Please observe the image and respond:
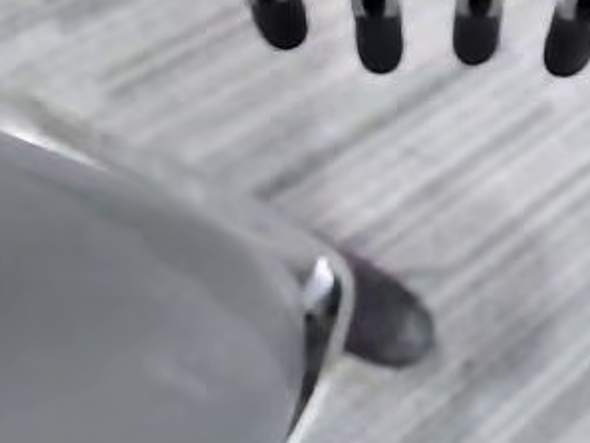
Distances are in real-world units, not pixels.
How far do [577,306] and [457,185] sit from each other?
15.1cm

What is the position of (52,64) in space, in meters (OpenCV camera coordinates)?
(-0.175, -0.118, 0.493)

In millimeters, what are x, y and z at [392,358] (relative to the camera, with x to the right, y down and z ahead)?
(78, 108, 473)

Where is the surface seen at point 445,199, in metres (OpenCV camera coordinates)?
(0.129, -0.020, 0.499)

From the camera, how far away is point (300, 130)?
497 millimetres

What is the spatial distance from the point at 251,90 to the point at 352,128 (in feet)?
0.284

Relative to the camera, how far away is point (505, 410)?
1.552 feet

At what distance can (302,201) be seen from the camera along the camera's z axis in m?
0.488

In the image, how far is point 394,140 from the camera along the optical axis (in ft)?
1.654

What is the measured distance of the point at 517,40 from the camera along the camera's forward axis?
53.3 cm

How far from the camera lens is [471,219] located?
1.634ft

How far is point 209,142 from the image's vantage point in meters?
0.490

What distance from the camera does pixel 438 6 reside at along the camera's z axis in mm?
531

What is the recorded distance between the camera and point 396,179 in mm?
498

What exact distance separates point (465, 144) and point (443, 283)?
125 mm

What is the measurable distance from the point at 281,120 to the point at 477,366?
10.17 inches

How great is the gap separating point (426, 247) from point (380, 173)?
0.238 feet

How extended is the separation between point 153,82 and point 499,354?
352 millimetres
